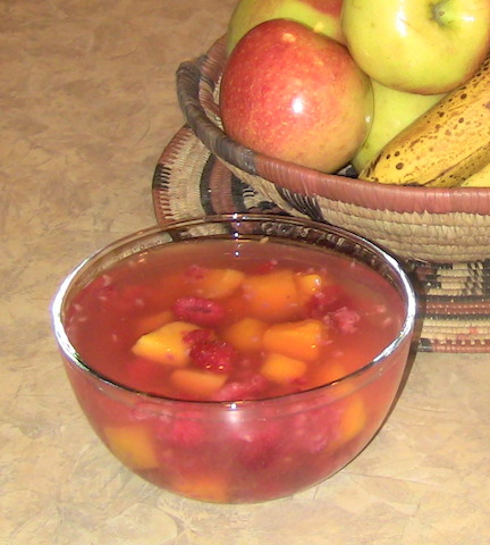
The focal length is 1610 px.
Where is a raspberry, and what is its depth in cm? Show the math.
Location: (243, 388)
Edge pixels: (213, 397), (267, 382)
Apparent size = sqrt((267 - 213)**2 + (397 - 382)**2) = 56 px
Physical size ~ 2.3 cm
Distance = focal length * physical size / apparent size = 1610 * 2.3 / 56 = 66.1 cm
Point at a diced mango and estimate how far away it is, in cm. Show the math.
Location: (166, 344)
Edge pixels: (134, 352), (197, 328)
Apparent size = sqrt((197 - 134)**2 + (352 - 328)**2) = 67 px
Physical size ~ 2.8 cm
Distance = focal length * physical size / apparent size = 1610 * 2.8 / 67 = 67.3 cm
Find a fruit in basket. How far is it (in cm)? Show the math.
Location: (295, 97)
Edge pixels: (233, 51), (361, 143)
Apparent size = sqrt((361 - 233)**2 + (143 - 51)**2) = 158 px
Physical size ~ 8.0 cm
Distance = focal length * physical size / apparent size = 1610 * 8.0 / 158 = 81.5 cm
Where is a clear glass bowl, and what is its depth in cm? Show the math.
Location: (239, 426)
Edge pixels: (83, 405), (406, 361)
Apparent size = sqrt((406 - 83)**2 + (405 - 361)**2) = 326 px
Physical size ~ 13.3 cm
Distance = focal length * physical size / apparent size = 1610 * 13.3 / 326 = 65.7 cm
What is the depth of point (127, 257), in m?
0.742
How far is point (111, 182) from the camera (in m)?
0.938
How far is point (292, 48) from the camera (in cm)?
81.1
